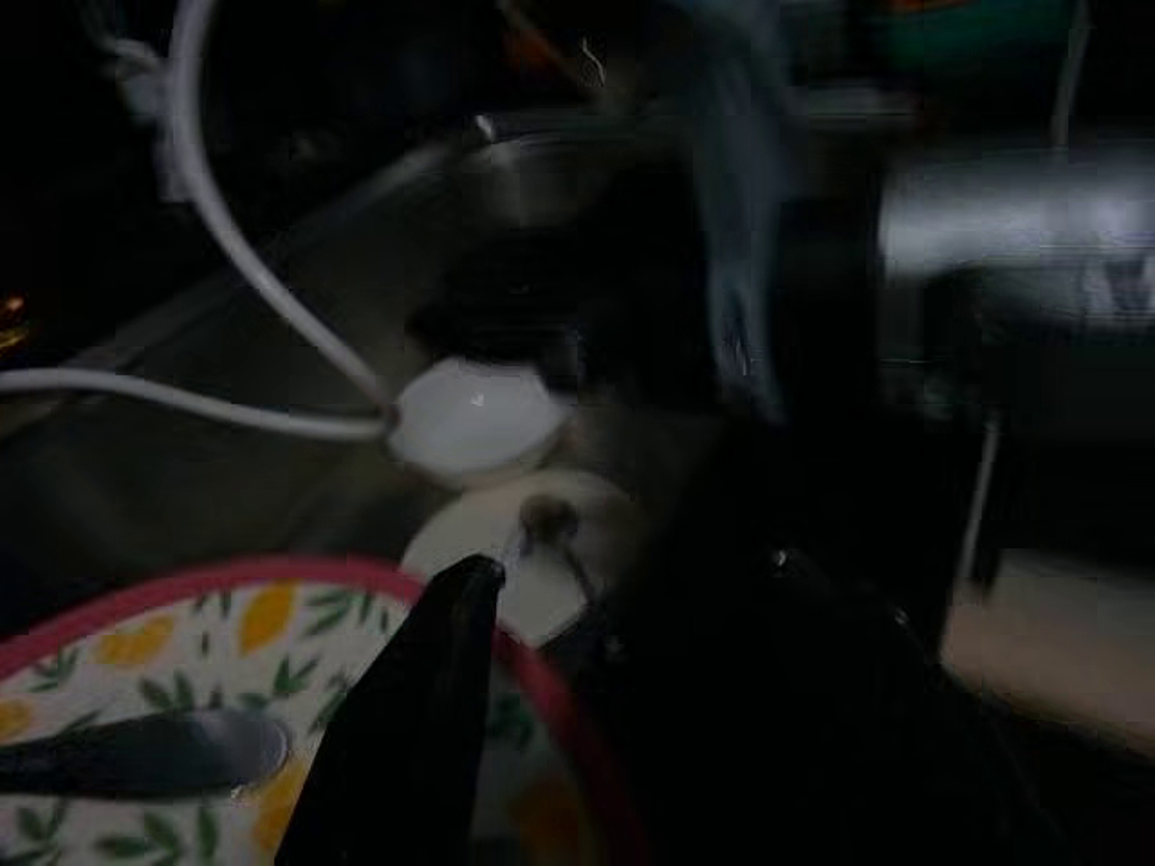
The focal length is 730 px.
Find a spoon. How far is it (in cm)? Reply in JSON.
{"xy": [127, 747], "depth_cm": 15.9}
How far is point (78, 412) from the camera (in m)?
0.404
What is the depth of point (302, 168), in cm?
55.2
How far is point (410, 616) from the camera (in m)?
0.091
